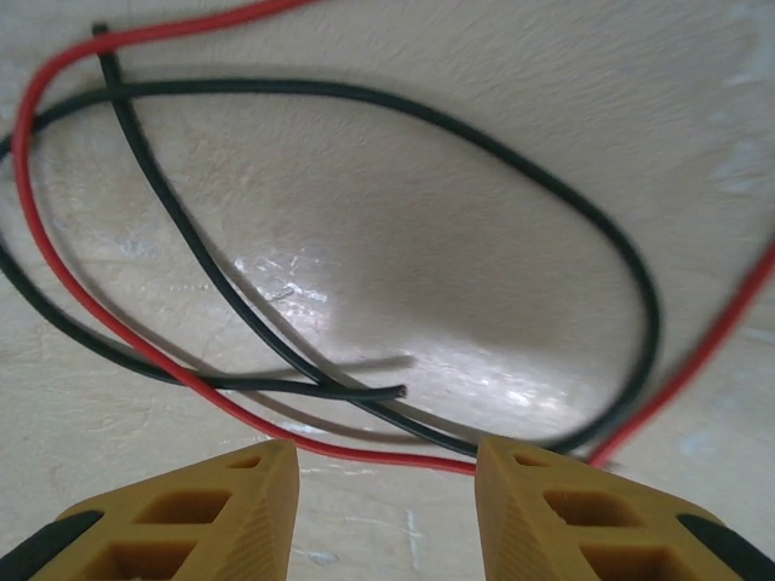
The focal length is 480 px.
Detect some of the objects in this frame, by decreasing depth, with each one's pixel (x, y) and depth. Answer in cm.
black wire: [636, 379], 11.3 cm
red wire: [46, 74], 11.2 cm
red wire: [755, 281], 10.1 cm

